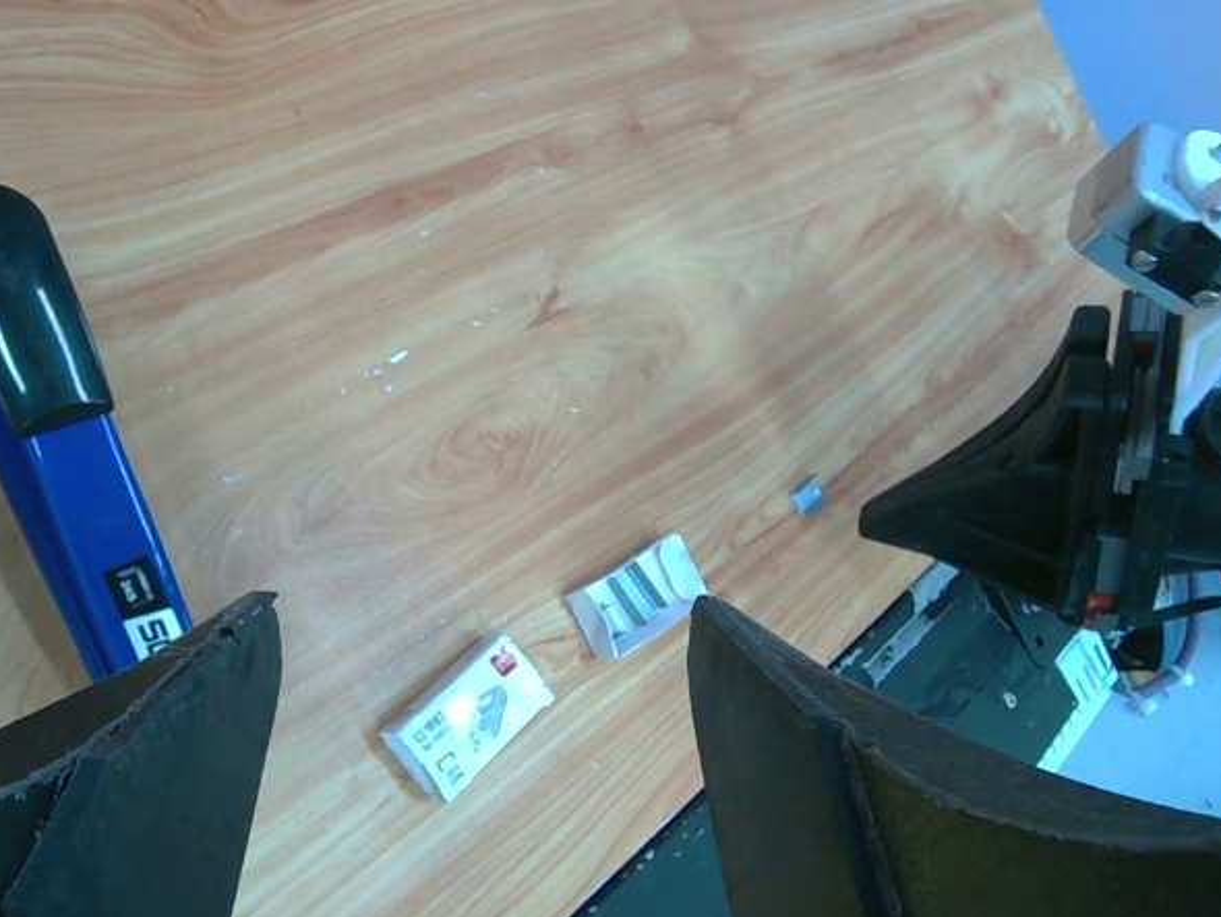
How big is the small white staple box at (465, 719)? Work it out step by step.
Actual size ≈ 5.6 cm
Edge pixels: (411, 772), (528, 661)
Size in pixels = √((528 − 411)² + (772 − 661)²) = 161 px
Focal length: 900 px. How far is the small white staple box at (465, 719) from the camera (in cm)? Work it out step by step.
Distance from the camera = focal length × actual size ÷ size in pixels = 900 × 5.6 ÷ 161 = 31.3 cm
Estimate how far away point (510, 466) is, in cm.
35.2
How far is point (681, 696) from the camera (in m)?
0.370
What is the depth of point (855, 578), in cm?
43.0
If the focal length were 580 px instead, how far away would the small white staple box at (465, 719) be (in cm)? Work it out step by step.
Distance from the camera = focal length × actual size ÷ size in pixels = 580 × 5.6 ÷ 161 = 20.2 cm
